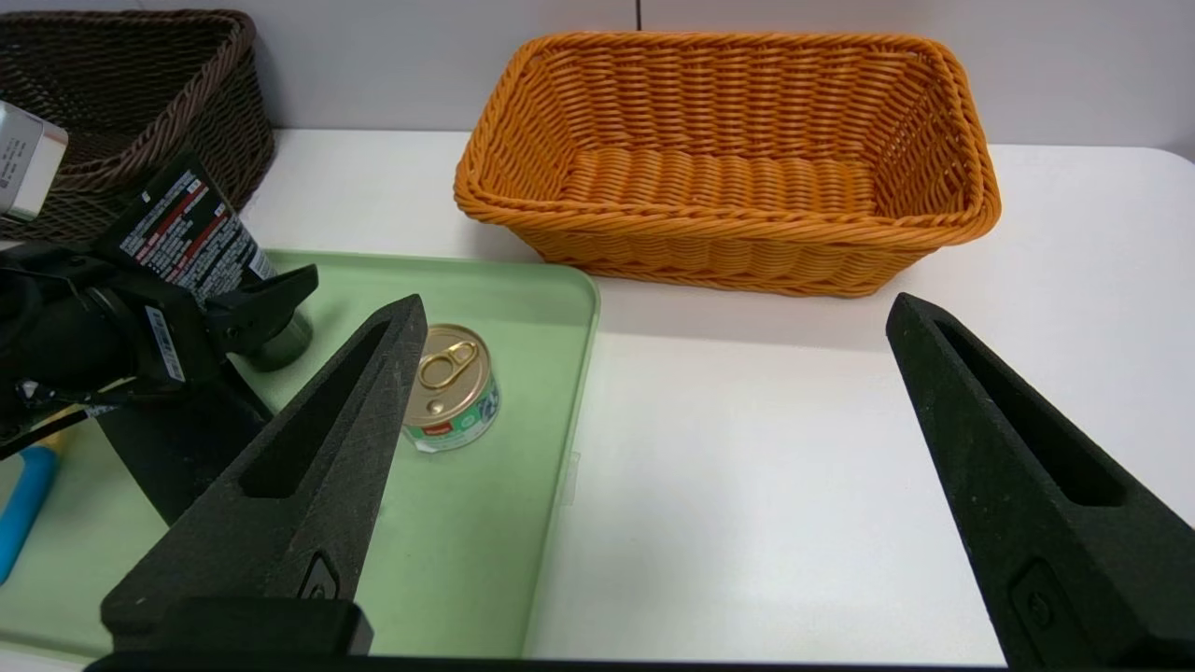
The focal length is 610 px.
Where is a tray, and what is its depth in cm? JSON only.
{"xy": [445, 591], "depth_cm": 29.5}
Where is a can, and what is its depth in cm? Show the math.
Location: (454, 388)
Edges: (441, 451), (471, 331)
Apparent size = sqrt((471 - 441)**2 + (451 - 331)**2) = 124 px
Real size ~ 6.9 cm
Distance = focal length * real size / apparent size = 610 * 6.9 / 124 = 33.9 cm
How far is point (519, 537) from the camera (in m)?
0.31
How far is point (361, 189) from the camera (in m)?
0.50
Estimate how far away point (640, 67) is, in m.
0.44
